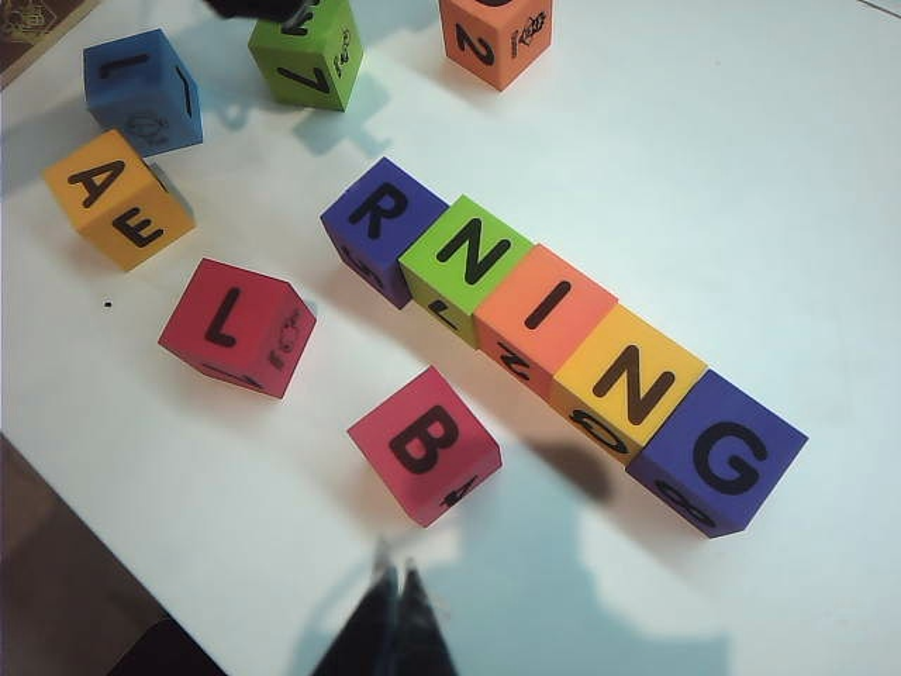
gripper has to go right for the row R-N-I-N-G at (x=563, y=345)?
[A] No
[B] Yes
B

What's the depth of the row R-N-I-N-G at (x=563, y=345) in this frame?
[A] 87 millimetres
[B] 162 millimetres
[C] 47 millimetres
[D] 302 millimetres
D

